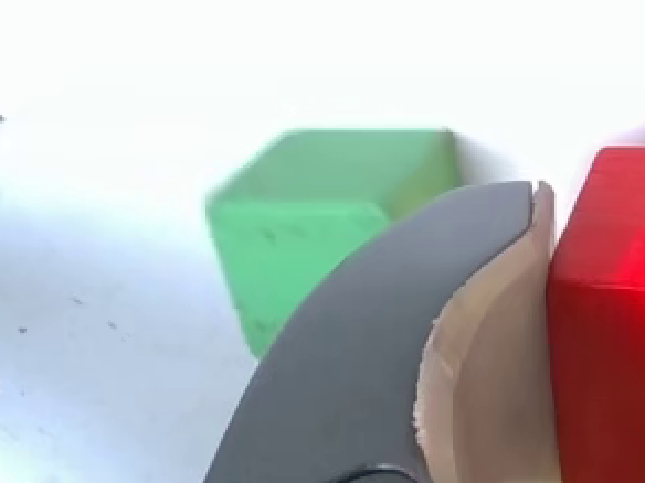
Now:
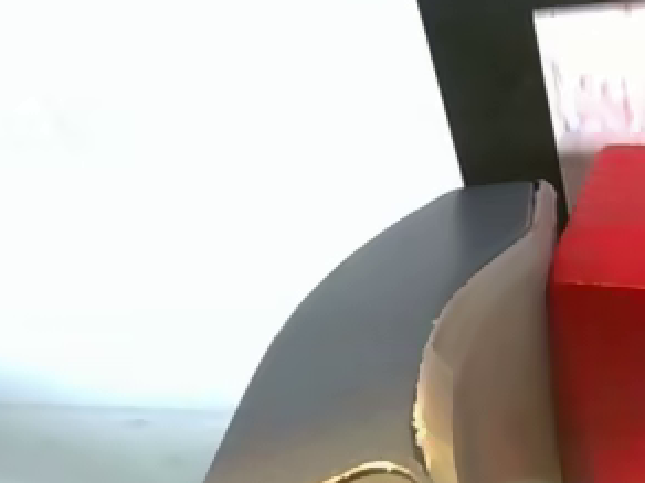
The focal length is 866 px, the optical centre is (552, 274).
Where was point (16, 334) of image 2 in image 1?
out of view
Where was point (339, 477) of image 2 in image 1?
moved
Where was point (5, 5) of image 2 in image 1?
out of view
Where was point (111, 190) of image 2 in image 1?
out of view
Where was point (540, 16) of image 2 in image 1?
out of view
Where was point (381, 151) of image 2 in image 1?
out of view
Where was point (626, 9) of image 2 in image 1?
out of view
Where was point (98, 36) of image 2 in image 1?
out of view
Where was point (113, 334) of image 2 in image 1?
out of view
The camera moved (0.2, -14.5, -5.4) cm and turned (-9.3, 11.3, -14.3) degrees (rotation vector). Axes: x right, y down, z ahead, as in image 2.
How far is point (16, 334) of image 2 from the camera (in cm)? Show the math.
Same point in image 1: out of view, so can't triangulate
Depth ≈ 20.7 cm
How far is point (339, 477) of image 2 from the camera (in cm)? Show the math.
Same point in image 1: it moved, so can't triangulate
Depth ≈ 7.4 cm
